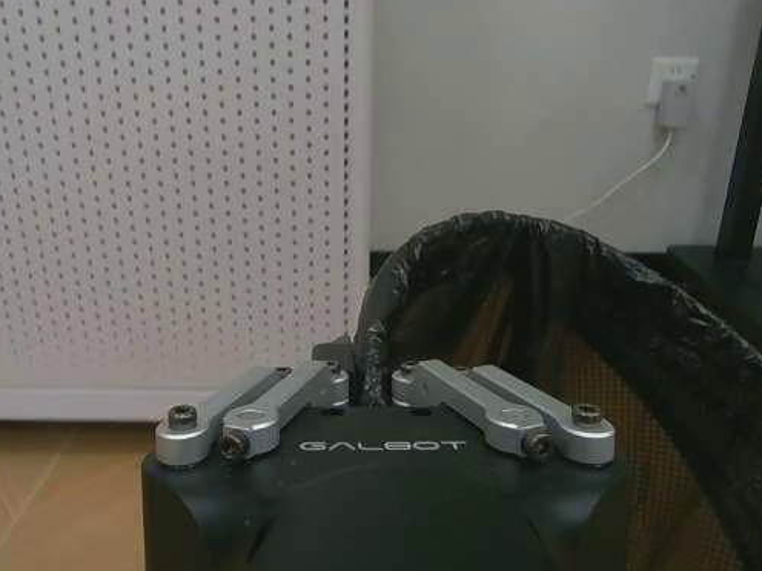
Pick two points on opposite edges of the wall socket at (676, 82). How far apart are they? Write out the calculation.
Actual span ≈ 7.8 cm
Edge pixels: (649, 82), (695, 82)
Apparent span = 695 - 649 = 46 px
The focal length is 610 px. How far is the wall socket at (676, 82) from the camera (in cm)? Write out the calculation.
Depth = focal length · actual span / apparent span = 610 · 7.8 / 46 = 103.4 cm
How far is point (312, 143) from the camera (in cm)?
60.5
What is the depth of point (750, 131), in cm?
100.2
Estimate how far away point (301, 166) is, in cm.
61.2
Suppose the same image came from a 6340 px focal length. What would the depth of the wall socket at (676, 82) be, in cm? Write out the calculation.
Depth = focal length · actual span / apparent span = 6340 · 7.8 / 46 = 1075.0 cm
